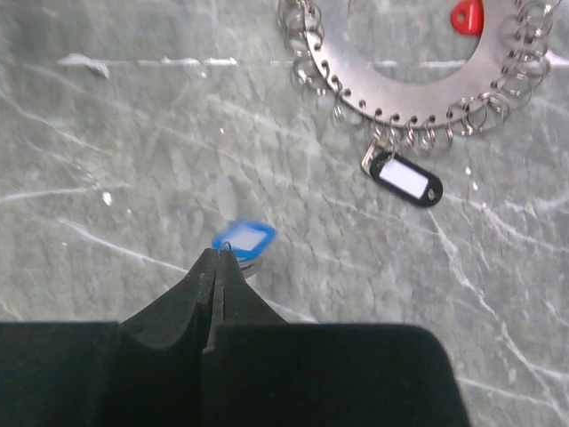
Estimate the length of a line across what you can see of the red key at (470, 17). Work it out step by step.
Actual span: about 2.0 cm
Edge pixels: (451, 17), (483, 17)
Span in pixels = 483 - 451 = 32 px
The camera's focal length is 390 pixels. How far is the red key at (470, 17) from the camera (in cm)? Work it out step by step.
Distance from the camera = focal length * actual span / span in pixels = 390 * 2.0 / 32 = 24.4 cm
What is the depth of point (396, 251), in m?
0.242
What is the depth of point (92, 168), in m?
0.237
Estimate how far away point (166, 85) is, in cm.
24.0
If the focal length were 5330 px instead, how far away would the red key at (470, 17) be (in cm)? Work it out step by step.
Distance from the camera = focal length * actual span / span in pixels = 5330 * 2.0 / 32 = 333.1 cm
